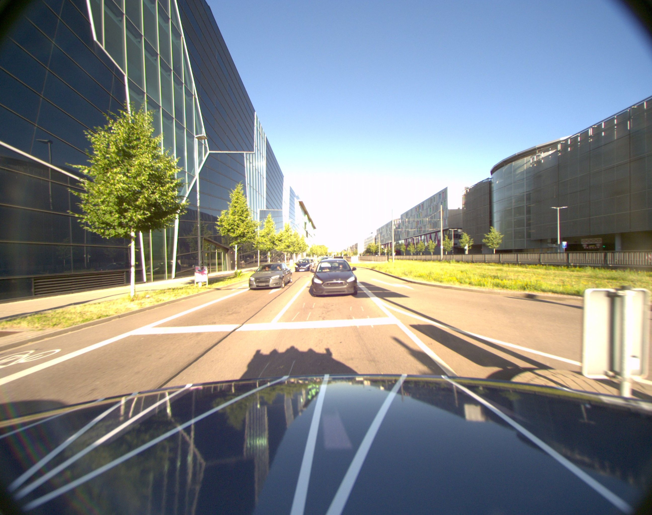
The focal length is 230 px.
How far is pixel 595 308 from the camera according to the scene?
264 inches

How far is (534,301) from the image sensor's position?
303 inches

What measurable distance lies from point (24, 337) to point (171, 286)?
889 cm

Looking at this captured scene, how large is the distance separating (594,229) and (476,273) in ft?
151

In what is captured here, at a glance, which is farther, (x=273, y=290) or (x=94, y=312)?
(x=273, y=290)

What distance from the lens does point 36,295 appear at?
30.5 feet

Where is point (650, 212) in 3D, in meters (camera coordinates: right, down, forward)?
(45.86, -6.78, 32.44)

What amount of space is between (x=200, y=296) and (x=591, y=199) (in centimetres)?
6075

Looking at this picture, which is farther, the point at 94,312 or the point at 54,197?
the point at 54,197

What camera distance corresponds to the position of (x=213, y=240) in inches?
920

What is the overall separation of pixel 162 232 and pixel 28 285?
581cm

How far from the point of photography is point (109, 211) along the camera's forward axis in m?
7.17

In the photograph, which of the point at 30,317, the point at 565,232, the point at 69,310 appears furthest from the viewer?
the point at 565,232

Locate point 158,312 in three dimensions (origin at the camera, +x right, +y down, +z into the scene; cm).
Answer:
(-593, 184, 805)

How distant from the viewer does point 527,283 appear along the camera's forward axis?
10.9 metres

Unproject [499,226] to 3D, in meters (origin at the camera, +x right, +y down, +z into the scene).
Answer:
(45.66, -8.76, 60.79)

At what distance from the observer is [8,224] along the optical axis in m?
8.55

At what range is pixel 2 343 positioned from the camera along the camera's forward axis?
16.3 ft

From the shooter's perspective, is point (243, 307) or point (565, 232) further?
point (565, 232)

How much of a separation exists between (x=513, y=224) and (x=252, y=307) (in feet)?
226

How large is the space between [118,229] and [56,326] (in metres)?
3.79

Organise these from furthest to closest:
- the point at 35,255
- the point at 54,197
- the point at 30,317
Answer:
the point at 54,197
the point at 35,255
the point at 30,317

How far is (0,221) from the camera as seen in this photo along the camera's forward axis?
8.33 metres
